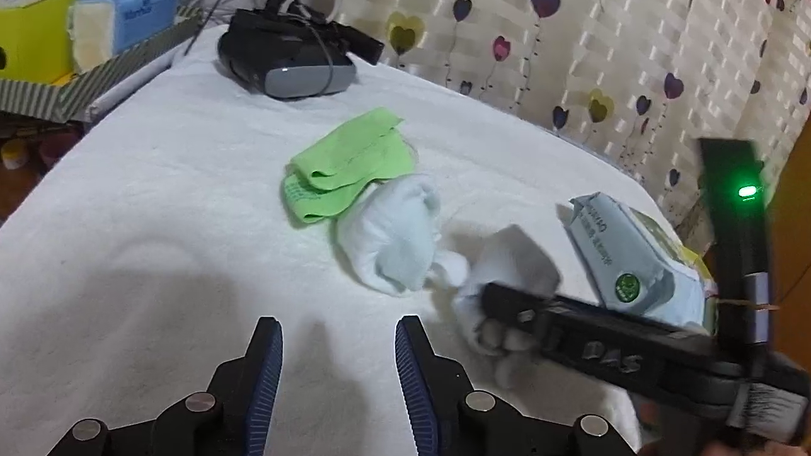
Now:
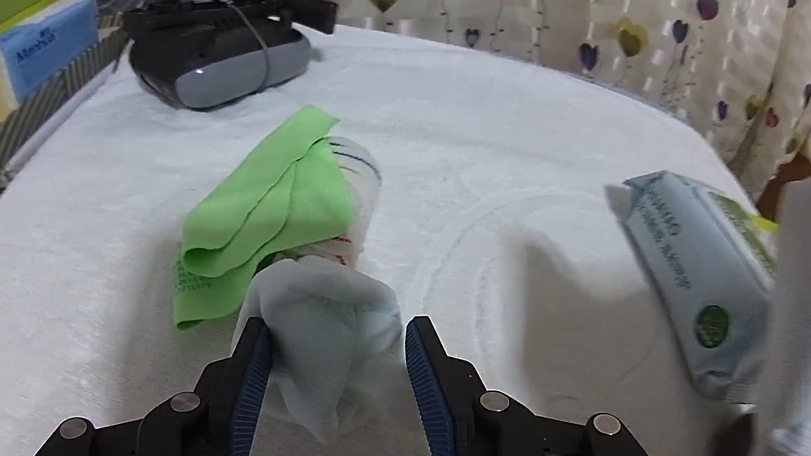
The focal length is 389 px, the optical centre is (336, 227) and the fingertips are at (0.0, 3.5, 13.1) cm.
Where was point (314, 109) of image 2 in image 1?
[385, 110]
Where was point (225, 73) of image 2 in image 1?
[302, 76]
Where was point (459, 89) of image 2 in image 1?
[459, 123]
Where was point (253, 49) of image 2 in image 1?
[322, 63]
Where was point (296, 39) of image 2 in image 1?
[349, 64]
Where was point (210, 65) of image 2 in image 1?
[293, 67]
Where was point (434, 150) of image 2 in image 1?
[441, 157]
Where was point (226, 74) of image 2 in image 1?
[303, 77]
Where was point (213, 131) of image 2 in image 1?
[291, 114]
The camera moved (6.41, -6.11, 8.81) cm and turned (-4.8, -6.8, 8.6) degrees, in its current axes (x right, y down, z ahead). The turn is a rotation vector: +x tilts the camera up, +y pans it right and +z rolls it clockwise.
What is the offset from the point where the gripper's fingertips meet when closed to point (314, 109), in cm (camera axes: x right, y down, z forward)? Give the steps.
Match in image 1: (385, 110)
Lens distortion: small
Corrected for the turn = (385, 110) rotated by (4.8, 6.8, -8.6) degrees = (413, 61)
Disparity in x = 413 - 314 = 99 px
Pixels from centre = 413 - 336 = 77 px
Depth = (focal length * move right - pixels from centre * move ahead) / disparity = (389 * 6.41 - 77 * 8.81) / 99 = (2493.49 - 678.37) / 99 = 1815.12 / 99 = 18.3 cm
Right of the camera: about -1.0 cm
Down from the camera: about -5.7 cm
From the fingertips = (right, down, depth) - fingertips = (-1.0, -5.7, 18.3) - (0.0, 3.5, 13.1) = (-1.0, -9.2, 5.2) cm
Between the fingers? no
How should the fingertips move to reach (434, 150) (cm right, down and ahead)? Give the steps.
Match in image 1: (441, 157)
Lens distortion: small
Corrected for the turn = (441, 157) rotated by (4.8, 6.8, -8.6) degrees = (480, 100)
Disparity in y = 100 - 150 = -50 px
Pixels from centre = 100 - 227 = -127 px
Depth = (focal length * move down - pixels from centre * move ahead) / disparity = (389 * (-6.11) - (-127) * 8.81) / (-50) = (-2376.79 - (-1118.87)) / (-50) = -1257.92 / (-50) = 25.2 cm
Right of the camera: about 6.6 cm
Down from the camera: about -5.2 cm
From the fingertips = (right, down, depth) - fingertips = (6.6, -5.2, 25.2) - (0.0, 3.5, 13.1) = (6.6, -8.7, 12.1) cm
Between the fingers? no
